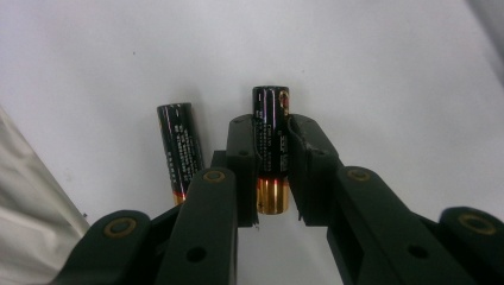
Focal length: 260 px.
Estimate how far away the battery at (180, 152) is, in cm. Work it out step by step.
True size ≈ 1.4 cm
Edge pixels: (166, 155), (200, 149)
Size in the image = √((200 - 166)² + (155 - 149)²) = 35 px
Depth = focal length · true size / size in the image = 260 · 1.4 / 35 = 10.4 cm
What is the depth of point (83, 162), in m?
0.122
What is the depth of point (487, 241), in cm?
5.4
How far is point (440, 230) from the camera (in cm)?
6.1
